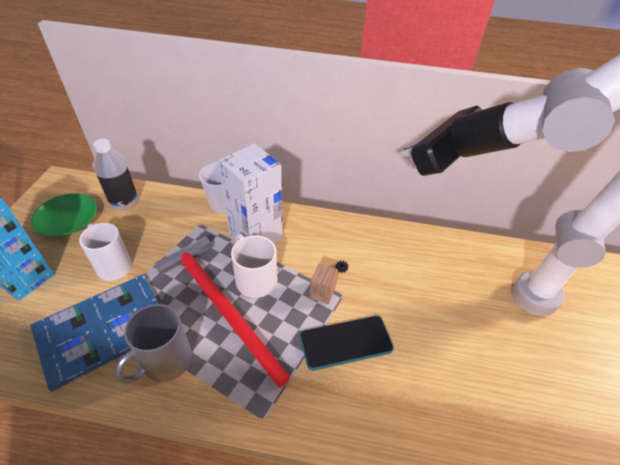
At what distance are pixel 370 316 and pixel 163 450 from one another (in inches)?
43.12

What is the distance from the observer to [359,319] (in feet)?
2.452

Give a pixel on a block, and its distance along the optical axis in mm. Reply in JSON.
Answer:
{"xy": [323, 284], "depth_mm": 739}

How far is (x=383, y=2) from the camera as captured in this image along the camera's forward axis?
1.824 meters

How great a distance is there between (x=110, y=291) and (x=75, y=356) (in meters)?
0.127

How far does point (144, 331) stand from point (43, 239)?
368mm

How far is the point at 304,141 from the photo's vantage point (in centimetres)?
101.9

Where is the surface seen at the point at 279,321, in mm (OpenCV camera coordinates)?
(-55, 159, 749)

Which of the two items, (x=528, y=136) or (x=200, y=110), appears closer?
(x=528, y=136)

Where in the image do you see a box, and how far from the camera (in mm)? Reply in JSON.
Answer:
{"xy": [252, 193], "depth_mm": 730}

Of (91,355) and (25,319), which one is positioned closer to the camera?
(91,355)

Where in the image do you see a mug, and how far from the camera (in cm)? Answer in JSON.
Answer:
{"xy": [152, 335], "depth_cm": 69.1}

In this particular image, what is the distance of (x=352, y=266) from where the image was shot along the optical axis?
2.756 ft

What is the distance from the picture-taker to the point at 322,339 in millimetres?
719

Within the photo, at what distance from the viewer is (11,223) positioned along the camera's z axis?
0.682m

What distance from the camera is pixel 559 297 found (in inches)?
30.05

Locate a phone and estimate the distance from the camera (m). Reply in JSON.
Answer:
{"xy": [345, 342], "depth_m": 0.715}

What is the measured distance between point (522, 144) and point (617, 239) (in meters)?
0.402

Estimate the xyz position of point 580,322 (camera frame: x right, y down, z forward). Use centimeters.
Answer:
(49.8, 16.6, 77.0)

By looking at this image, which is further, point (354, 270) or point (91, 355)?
point (354, 270)

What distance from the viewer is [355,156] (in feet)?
3.356
